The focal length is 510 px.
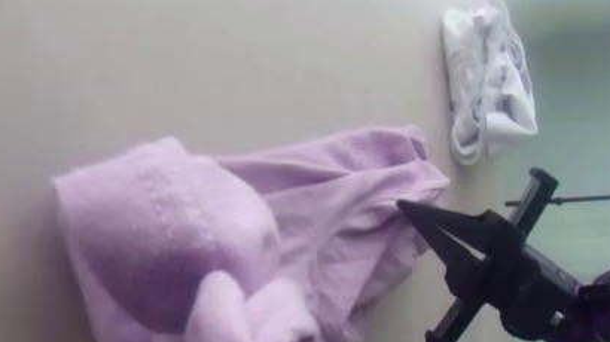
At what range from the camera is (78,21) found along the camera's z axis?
0.766 feet

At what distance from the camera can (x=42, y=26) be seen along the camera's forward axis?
0.710 feet

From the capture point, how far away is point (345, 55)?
459 mm

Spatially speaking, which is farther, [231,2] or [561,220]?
[561,220]

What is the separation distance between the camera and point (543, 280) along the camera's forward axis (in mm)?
326

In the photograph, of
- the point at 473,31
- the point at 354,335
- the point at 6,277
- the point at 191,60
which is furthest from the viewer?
the point at 473,31

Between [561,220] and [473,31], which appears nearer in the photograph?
[473,31]

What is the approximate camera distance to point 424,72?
2.056ft

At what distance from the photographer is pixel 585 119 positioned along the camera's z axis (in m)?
1.695

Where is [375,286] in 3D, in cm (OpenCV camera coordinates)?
(5.9, 9.2, 40.7)

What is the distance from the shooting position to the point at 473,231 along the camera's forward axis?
0.367 meters

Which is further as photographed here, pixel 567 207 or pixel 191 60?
pixel 567 207

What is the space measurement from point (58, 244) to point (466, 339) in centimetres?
61.5

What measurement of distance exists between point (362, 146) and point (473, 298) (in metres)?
0.153

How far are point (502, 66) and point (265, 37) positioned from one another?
1.317ft

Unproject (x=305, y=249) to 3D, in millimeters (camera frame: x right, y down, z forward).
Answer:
(1, 52, 340)

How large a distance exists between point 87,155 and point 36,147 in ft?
0.090

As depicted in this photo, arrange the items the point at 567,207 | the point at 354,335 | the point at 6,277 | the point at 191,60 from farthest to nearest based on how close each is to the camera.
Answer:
the point at 567,207 → the point at 354,335 → the point at 191,60 → the point at 6,277

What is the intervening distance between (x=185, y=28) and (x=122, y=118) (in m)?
0.077

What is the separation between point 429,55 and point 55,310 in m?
0.571

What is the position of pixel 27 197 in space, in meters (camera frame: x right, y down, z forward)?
(-0.121, 0.010, 0.202)

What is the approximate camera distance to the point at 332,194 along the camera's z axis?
0.360 meters

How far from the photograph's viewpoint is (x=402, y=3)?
0.600 meters
